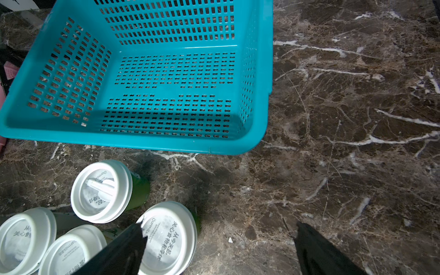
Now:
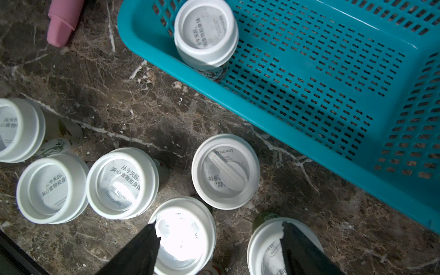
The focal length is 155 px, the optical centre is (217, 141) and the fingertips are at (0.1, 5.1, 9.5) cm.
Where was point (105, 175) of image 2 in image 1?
[9, 241]
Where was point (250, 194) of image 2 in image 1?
[125, 199]
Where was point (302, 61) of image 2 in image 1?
[170, 88]
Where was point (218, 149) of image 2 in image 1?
[94, 175]
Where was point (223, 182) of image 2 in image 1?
[102, 199]
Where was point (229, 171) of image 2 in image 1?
[104, 188]
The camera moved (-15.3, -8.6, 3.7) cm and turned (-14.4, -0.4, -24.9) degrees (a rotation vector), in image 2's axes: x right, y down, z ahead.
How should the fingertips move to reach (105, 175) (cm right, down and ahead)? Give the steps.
Match in image 1: (9, 241)
Lens distortion: small
Without the rotation = (9, 241) rotated by (14.4, 0.4, 24.9) degrees = (9, 107)
Shift in x = 9 - 105 = -96 px
Pixels from centre = 9 - 217 = -208 px
Depth = (focal length * move right - pixels from centre * move ahead) / shift = (155 * (-15.3) - (-208) * 3.7) / (-96) = (-2371.5 - (-769.6)) / (-96) = -1601.9 / (-96) = 16.7 cm
Right of the camera ≈ -12.2 cm
Down from the camera ≈ 3.4 cm
From the fingertips = (right, down, depth) - fingertips = (-12.2, 3.4, 16.7) - (0.1, 5.1, 9.5) = (-12.3, -1.7, 7.2) cm
Between the fingers? no
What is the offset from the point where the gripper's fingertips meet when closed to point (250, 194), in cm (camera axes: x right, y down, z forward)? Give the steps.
Match in image 1: (125, 199)
Lens distortion: small
Without the rotation = (125, 199) rotated by (14.4, 0.4, 24.9) degrees = (122, 117)
Shift in x = 122 - 250 = -128 px
Pixels from centre = 122 - 217 = -95 px
Depth = (focal length * move right - pixels from centre * move ahead) / shift = (155 * (-15.3) - (-95) * 3.7) / (-128) = (-2371.5 - (-351.5)) / (-128) = -2020 / (-128) = 15.8 cm
Right of the camera ≈ 3.4 cm
Down from the camera ≈ 5.1 cm
From the fingertips = (right, down, depth) - fingertips = (3.4, 5.1, 15.8) - (0.1, 5.1, 9.5) = (3.3, 0.0, 6.3) cm
Between the fingers? no
